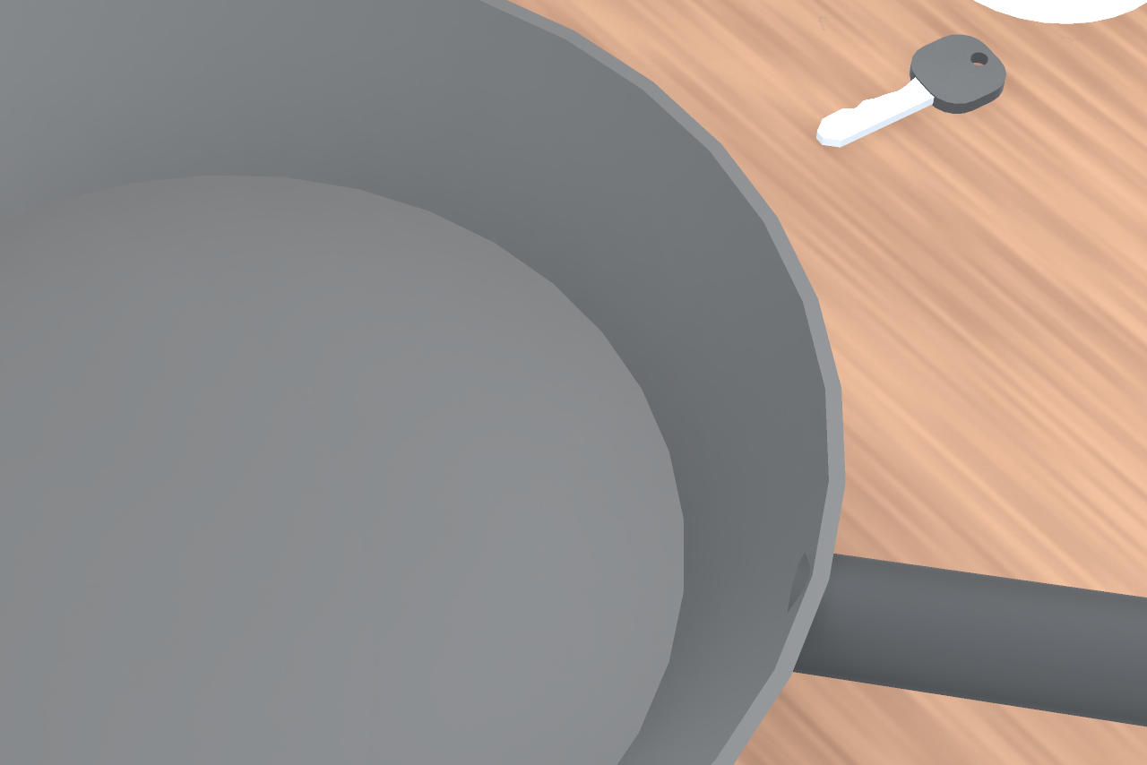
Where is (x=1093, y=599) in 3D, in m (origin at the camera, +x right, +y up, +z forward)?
(0.088, -0.037, 0.473)

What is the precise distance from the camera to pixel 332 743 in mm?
509

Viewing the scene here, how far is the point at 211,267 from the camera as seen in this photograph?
57.5cm

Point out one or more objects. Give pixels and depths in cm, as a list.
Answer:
- key (930,83): 61.0 cm

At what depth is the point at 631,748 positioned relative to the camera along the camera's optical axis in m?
0.508

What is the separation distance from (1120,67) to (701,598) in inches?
6.95

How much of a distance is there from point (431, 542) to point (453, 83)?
3.93 inches

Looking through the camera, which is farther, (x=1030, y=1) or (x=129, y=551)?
(x=1030, y=1)

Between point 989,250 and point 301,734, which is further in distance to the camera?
point 989,250

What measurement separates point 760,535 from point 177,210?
0.500 feet

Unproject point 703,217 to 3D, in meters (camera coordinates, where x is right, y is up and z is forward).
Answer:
(0.025, 0.032, 0.543)

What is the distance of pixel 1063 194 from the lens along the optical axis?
59.6cm

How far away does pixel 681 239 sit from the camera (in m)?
0.548

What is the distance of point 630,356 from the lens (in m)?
0.560

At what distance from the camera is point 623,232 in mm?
559

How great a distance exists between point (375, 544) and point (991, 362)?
13.3cm

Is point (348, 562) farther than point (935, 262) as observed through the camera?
No

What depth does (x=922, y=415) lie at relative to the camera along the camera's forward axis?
0.560 meters
